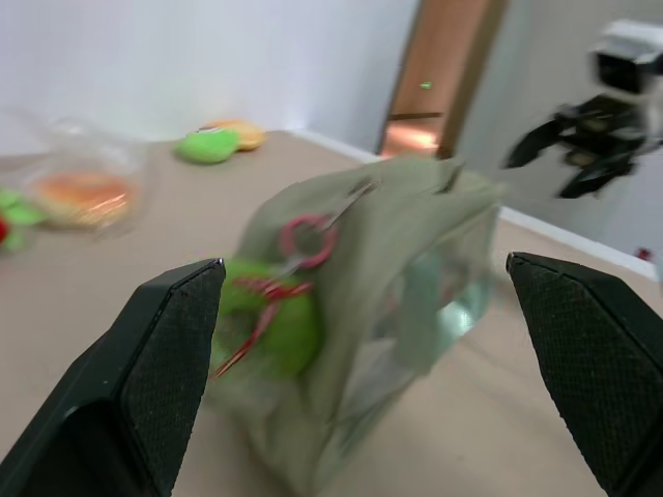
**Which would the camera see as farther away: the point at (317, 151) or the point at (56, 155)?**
point at (317, 151)

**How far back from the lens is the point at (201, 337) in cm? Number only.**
8.7

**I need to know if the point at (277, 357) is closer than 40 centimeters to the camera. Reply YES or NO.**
YES

